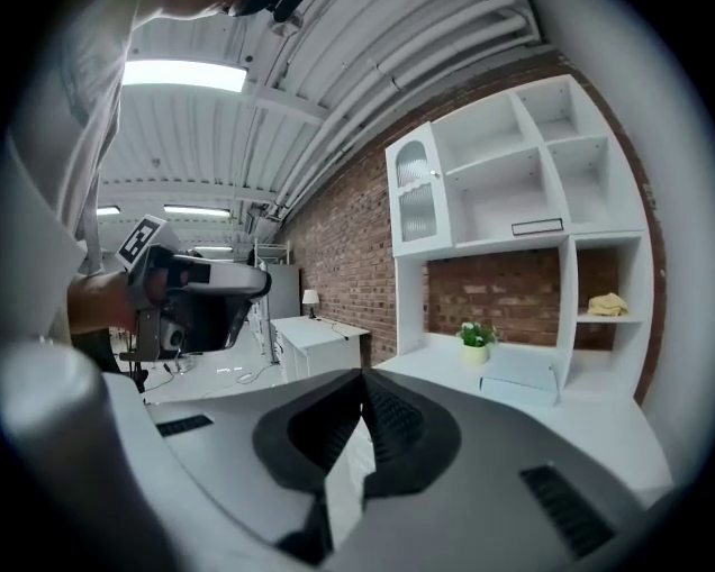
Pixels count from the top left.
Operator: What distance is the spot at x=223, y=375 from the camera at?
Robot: 178.1 centimeters
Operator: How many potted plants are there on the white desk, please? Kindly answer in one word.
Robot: One
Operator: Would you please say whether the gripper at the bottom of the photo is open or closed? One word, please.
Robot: Closed
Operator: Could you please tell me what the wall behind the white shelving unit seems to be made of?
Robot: It seems to be made of reddish-brown bricks.
